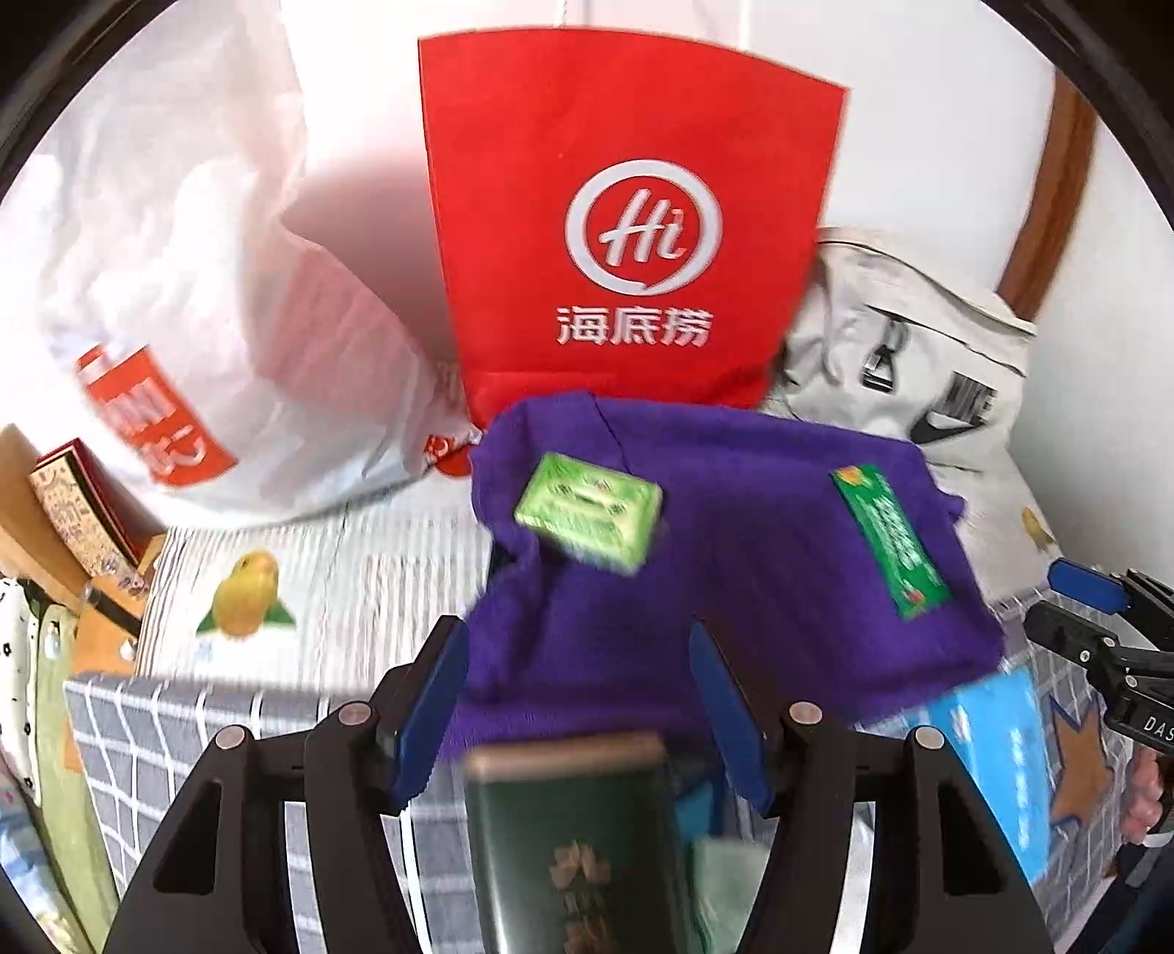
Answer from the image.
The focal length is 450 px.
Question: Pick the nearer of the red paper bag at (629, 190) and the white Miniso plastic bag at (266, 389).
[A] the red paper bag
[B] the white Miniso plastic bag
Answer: [B] the white Miniso plastic bag

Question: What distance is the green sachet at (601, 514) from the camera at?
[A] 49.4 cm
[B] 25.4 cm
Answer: [B] 25.4 cm

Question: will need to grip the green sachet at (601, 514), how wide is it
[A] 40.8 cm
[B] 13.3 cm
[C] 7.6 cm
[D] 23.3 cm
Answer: [C] 7.6 cm

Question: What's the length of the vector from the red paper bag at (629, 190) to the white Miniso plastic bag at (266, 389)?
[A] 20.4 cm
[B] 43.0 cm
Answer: [A] 20.4 cm

